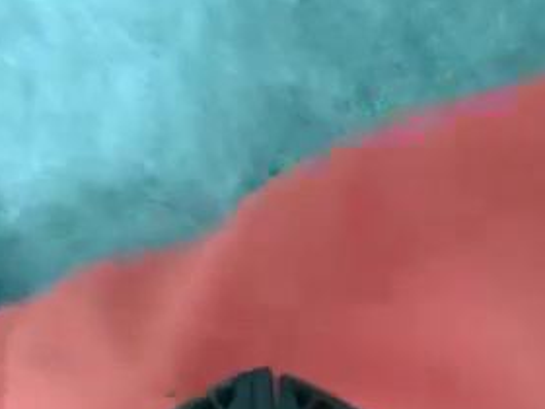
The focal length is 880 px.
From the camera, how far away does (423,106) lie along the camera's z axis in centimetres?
15.3

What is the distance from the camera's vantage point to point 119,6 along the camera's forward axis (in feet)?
0.529

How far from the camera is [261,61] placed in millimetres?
158

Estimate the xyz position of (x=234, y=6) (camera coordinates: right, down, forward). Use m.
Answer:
(-0.007, -0.035, 0.158)

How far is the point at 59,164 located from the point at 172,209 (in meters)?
0.023

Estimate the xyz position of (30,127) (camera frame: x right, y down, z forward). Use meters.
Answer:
(-0.044, -0.014, 0.165)

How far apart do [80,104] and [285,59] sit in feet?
0.126

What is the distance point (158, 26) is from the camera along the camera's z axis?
160 millimetres

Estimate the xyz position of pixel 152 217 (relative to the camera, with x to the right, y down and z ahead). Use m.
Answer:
(-0.022, 0.002, 0.163)

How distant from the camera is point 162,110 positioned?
161 mm

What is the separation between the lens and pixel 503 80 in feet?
0.495

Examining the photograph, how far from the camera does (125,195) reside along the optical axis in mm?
164

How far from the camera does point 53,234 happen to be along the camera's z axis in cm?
16.6

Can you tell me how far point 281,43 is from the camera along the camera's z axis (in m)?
0.157
